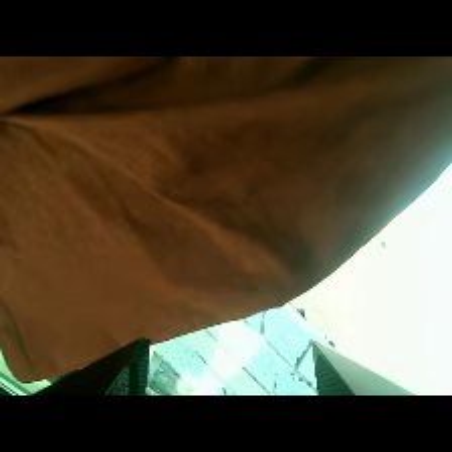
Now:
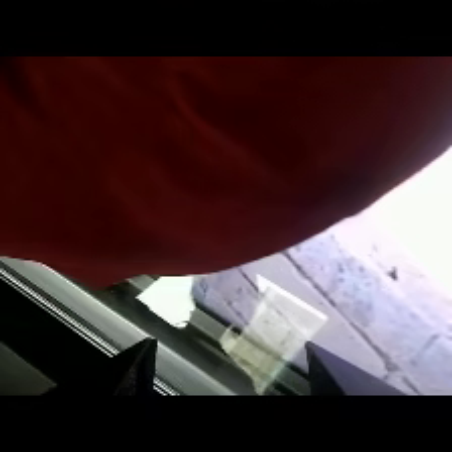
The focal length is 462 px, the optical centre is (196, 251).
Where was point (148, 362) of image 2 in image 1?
on the gripper
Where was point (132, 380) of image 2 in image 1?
on the gripper
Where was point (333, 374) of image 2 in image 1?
on the gripper
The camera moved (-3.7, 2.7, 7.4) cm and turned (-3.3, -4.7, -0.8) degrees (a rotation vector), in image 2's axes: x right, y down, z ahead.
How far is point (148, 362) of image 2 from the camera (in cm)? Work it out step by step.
In image 1: it moves with the camera, so can't triangulate
Estimated depth ~ 15.4 cm
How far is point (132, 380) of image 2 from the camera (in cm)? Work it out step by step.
In image 1: it moves with the camera, so can't triangulate
Estimated depth ~ 13.6 cm
